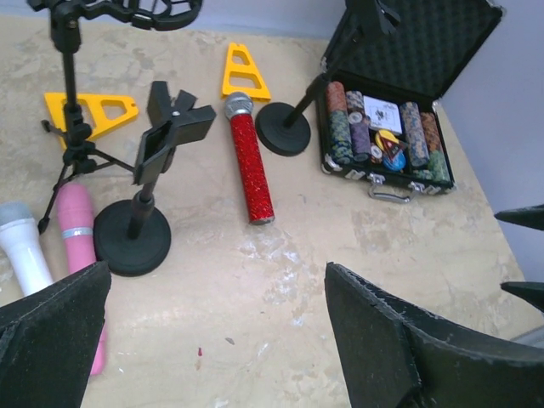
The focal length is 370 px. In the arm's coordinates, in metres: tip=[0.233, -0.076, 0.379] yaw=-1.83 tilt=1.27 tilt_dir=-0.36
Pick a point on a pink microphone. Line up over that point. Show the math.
Pink microphone: pixel (74, 212)
Going straight down, the gripper lands at: (132, 334)
Offset right in the picture: about -0.091 m
Offset up in the picture: about 0.139 m
Picture right, in the arm's axes = (cos(yaw), sin(yaw)) = (cos(-1.83), sin(-1.83)) = (-0.256, -0.967)
Picture up, in the arm's axes = (-sin(yaw), cos(yaw)) = (0.967, -0.256)
Move = offset right * picture right + offset up * picture up = -0.091 * (-0.256, -0.967) + 0.139 * (0.967, -0.256) = (0.158, 0.052) m
Target = tip + move = (0.233, -0.076) + (0.158, 0.052) = (0.391, -0.024) m
Length of the move = sqrt(0.158^2 + 0.052^2) = 0.166 m
Lined up before the move (within 0.02 m)? 0.166 >= 0.02, so no
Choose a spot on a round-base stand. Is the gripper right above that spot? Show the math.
Round-base stand: pixel (134, 257)
Going straight down, the gripper lands at: (132, 334)
Offset right in the picture: about -0.009 m
Offset up in the picture: about 0.098 m
Picture right, in the arm's axes = (cos(yaw), sin(yaw)) = (cos(-1.83), sin(-1.83)) = (-0.256, -0.967)
Picture up, in the arm's axes = (-sin(yaw), cos(yaw)) = (0.967, -0.256)
Move = offset right * picture right + offset up * picture up = -0.009 * (-0.256, -0.967) + 0.098 * (0.967, -0.256) = (0.097, -0.016) m
Target = tip + move = (0.233, -0.076) + (0.097, -0.016) = (0.330, -0.092) m
Length of the move = sqrt(0.097^2 + (-0.016)^2) = 0.098 m
Lined up (within 0.02 m)? 0.098 >= 0.02, so no
